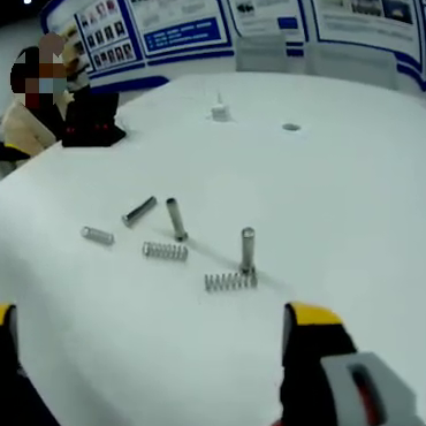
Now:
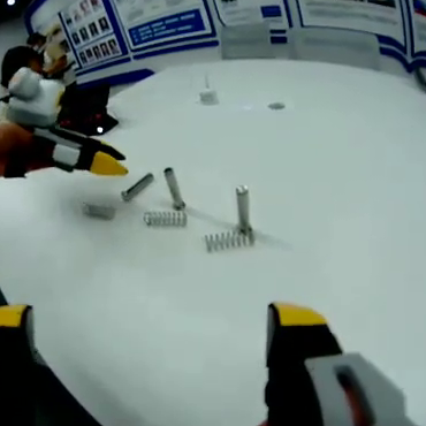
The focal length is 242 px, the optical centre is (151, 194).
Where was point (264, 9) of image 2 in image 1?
[280, 21]
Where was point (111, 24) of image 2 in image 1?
[126, 29]
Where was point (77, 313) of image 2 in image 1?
[67, 343]
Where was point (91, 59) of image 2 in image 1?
[105, 62]
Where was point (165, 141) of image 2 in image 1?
[172, 159]
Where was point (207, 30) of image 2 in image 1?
[223, 39]
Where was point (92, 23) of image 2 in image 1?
[108, 27]
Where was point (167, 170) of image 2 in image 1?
[170, 201]
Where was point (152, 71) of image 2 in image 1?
[166, 79]
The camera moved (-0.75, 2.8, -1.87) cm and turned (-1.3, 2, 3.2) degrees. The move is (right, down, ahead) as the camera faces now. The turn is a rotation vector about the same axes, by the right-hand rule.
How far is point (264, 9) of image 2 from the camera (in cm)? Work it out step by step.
Match in image 1: (280, 21)
Lens distortion: too large to triangulate
Depth by eye ~ 140.9 cm
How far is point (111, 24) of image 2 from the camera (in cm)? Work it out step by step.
Match in image 1: (126, 29)
Lens distortion: too large to triangulate
Depth by eye ~ 245.0 cm
